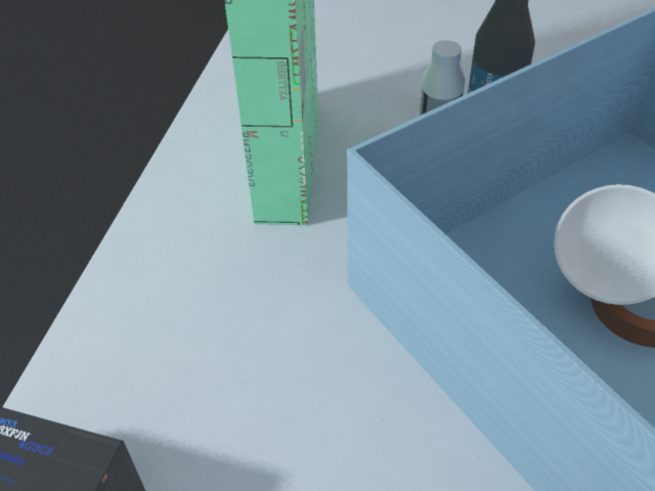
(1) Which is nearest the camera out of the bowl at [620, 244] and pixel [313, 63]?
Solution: the bowl at [620, 244]
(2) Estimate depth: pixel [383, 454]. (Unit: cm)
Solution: 62.0 cm
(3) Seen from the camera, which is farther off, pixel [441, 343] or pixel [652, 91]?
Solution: pixel [652, 91]
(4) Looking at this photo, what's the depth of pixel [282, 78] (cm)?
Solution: 65.9 cm
